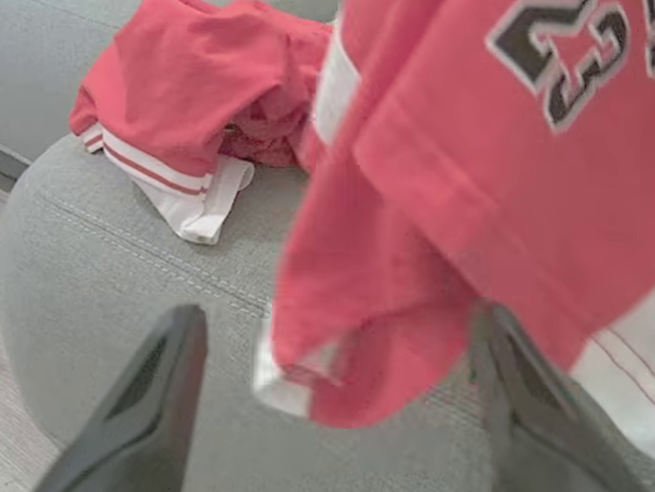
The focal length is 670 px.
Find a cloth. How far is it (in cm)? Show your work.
Pixel: (191, 107)
Edge pixels: (140, 186), (272, 8)
Size in the image = sqrt((272 - 140)^2 + (186 - 8)^2) = 222 px
Physical size ≈ 13.2 cm
Distance = focal length * physical size / size in the image = 670 * 13.2 / 222 = 39.8 cm
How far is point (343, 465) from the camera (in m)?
0.357
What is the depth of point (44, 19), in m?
0.808
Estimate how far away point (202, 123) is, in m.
0.371
